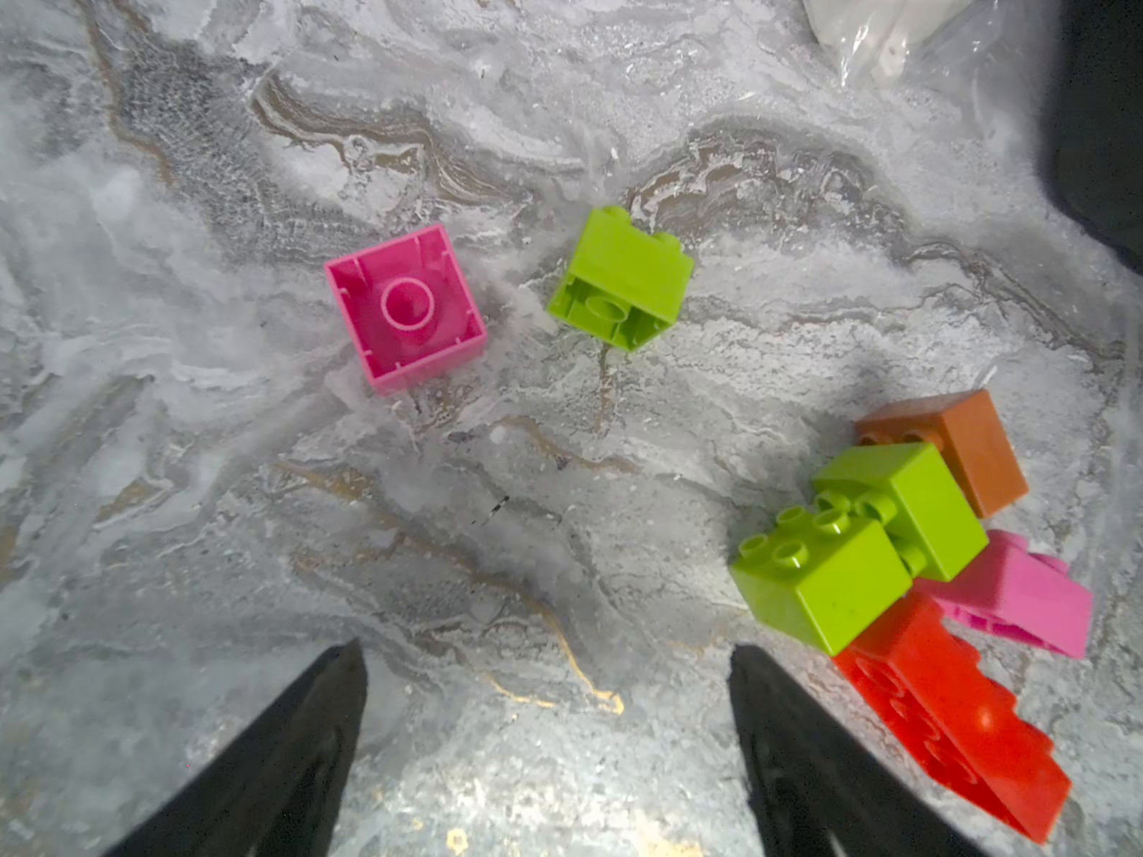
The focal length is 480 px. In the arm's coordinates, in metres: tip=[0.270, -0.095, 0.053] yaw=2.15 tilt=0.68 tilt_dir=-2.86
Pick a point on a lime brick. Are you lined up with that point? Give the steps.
Lime brick: at (893, 485)
Where the gripper would land, going straight down: (511, 618)
Gap right in the picture ≈ 0.101 m
Gap up in the picture ≈ 0.034 m
Picture right, in the arm's axes = (cos(yaw), sin(yaw)) = (cos(2.15), sin(2.15)) = (-0.547, 0.837)
Picture up, in the arm's axes = (-sin(yaw), cos(yaw)) = (-0.837, -0.547)
Move = gap right · picture right + gap up · picture up = 0.101 · (-0.547, 0.837) + 0.034 · (-0.837, -0.547) = (-0.084, 0.066) m
New position = tip + move = (0.270, -0.095) + (-0.084, 0.066) = (0.186, -0.029) m
Length of the move = √((-0.084)² + 0.066²) = 0.107 m
Lined up (within 0.02 m)? 0.107 ≥ 0.02, so no
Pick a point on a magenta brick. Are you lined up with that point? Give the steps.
Magenta brick: at (415, 324)
Where the gripper would land, going straight down: (511, 618)
Gap right in the picture ≈ -0.030 m
Gap up in the picture ≈ 0.075 m
Picture right, in the arm's axes = (cos(yaw), sin(yaw)) = (cos(2.15), sin(2.15)) = (-0.547, 0.837)
Picture up, in the arm's axes = (-sin(yaw), cos(yaw)) = (-0.837, -0.547)
Move = gap right · picture right + gap up · picture up = -0.030 · (-0.547, 0.837) + 0.075 · (-0.837, -0.547) = (-0.046, -0.066) m
New position = tip + move = (0.270, -0.095) + (-0.046, -0.066) = (0.224, -0.161) m
Length of the move = √((-0.046)² + (-0.066)²) = 0.080 m
Lined up (within 0.02 m)? 0.080 ≥ 0.02, so no
